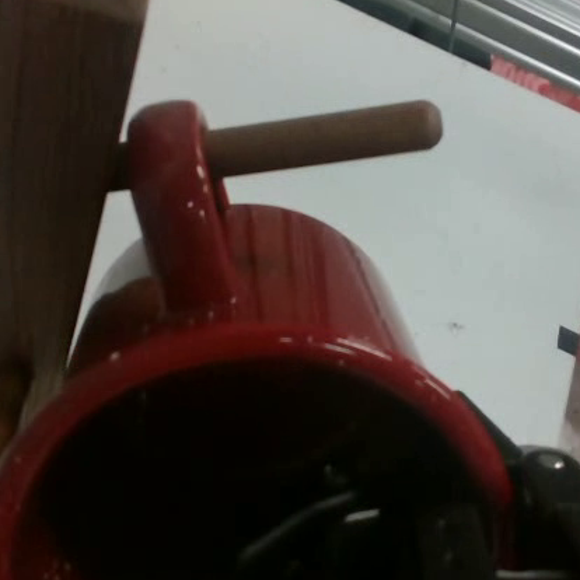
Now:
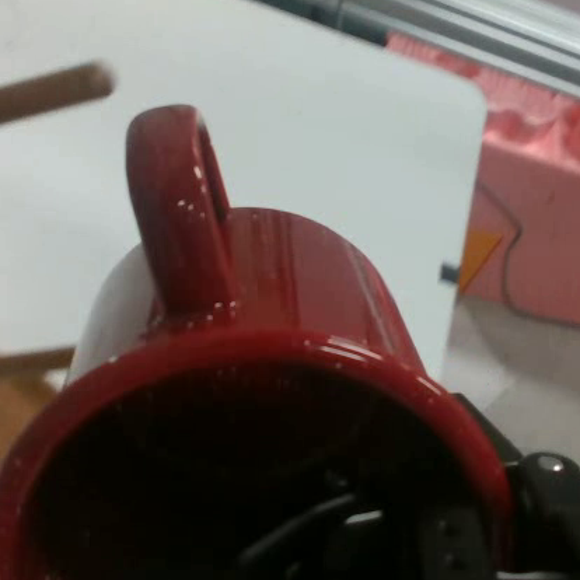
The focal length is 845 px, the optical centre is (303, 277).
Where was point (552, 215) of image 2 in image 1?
out of view
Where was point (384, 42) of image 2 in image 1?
[489, 66]
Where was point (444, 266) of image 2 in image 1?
[562, 332]
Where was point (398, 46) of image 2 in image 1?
[501, 72]
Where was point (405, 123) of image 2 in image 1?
[526, 164]
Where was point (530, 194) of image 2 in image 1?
out of view
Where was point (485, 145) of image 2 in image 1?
out of view
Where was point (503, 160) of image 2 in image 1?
out of view
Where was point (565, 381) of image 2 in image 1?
out of view
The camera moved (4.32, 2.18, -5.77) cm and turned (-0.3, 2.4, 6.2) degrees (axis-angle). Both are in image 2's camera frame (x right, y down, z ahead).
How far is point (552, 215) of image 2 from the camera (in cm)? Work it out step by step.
In image 1: out of view, so can't triangulate
Depth by eye ≈ 113.9 cm
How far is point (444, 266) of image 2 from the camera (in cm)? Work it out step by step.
In image 1: (562, 332)
Lens distortion: small
Without the rotation = (562, 332) rotated by (0.3, -2.4, -6.2) degrees = (528, 301)
Parallax in x = 528 - 444 = 84 px
Pixels from centre = 528 - 303 = 225 px
Depth = (focal length * move right - pixels from centre * move ahead) / parallax = (845 * 4.32 - 225 * (-5.77)) / 84 = (3650.4 - (-1298.25)) / 84 = 4948.65 / 84 = 58.9 cm
